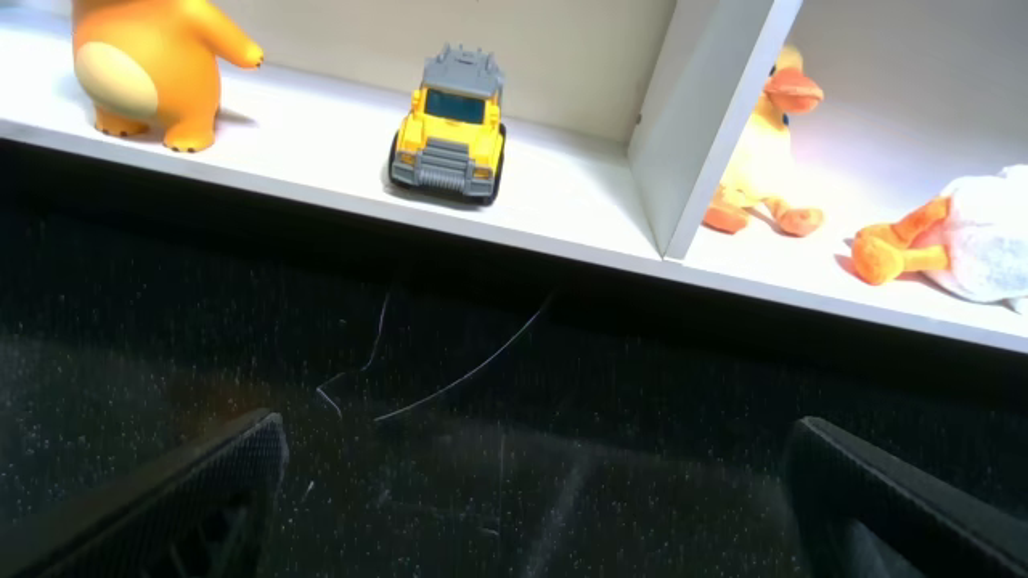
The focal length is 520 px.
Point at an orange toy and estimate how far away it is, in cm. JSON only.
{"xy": [148, 42], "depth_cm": 25.0}
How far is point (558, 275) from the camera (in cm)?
43.2
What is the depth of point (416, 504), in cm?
24.4
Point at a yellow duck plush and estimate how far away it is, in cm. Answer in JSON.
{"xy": [755, 185], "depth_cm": 35.2}
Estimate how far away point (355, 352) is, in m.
0.317
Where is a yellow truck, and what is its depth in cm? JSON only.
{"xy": [452, 135], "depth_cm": 27.5}
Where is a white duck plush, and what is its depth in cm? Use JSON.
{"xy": [958, 241], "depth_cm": 32.3}
